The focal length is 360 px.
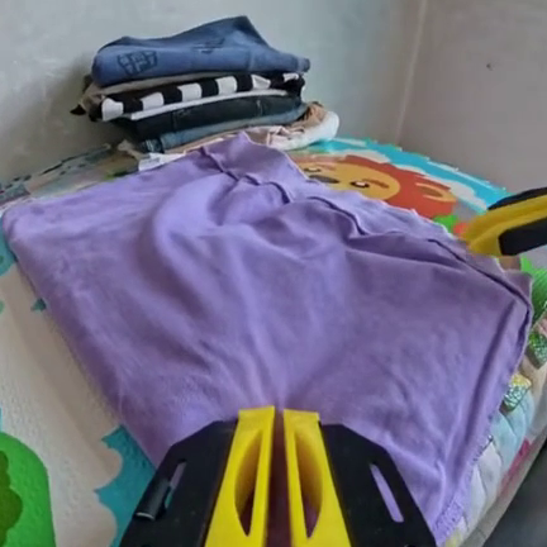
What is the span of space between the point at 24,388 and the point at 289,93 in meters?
0.808

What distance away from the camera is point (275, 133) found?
85.8 centimetres

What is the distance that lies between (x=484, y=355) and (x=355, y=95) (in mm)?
1721

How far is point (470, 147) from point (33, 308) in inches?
78.37

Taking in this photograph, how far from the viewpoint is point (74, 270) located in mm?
317

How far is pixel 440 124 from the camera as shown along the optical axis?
1.797 meters

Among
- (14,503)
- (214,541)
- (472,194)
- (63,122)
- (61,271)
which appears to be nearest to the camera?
(214,541)

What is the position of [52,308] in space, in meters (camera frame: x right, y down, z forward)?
(-0.199, 0.018, 0.293)

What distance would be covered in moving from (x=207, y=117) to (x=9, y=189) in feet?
1.751

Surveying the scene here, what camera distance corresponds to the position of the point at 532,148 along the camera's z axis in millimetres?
1455

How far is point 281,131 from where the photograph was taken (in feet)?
2.858

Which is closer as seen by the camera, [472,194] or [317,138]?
[472,194]

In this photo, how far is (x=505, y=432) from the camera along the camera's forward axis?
0.240 meters

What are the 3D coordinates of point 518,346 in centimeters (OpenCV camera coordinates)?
(20.4, 4.6, 25.3)

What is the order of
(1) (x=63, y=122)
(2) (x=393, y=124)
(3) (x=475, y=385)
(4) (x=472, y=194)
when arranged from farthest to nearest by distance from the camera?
(2) (x=393, y=124)
(1) (x=63, y=122)
(4) (x=472, y=194)
(3) (x=475, y=385)

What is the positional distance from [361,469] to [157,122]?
77.1 cm

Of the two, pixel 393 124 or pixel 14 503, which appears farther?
pixel 393 124

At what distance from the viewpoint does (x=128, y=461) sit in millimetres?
181

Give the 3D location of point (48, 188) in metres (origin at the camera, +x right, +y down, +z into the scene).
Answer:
(-0.504, -0.231, 0.750)

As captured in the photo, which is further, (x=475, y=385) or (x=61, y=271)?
(x=61, y=271)

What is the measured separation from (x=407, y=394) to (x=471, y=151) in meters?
1.923

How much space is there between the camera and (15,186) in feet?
2.684

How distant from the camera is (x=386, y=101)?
1835mm
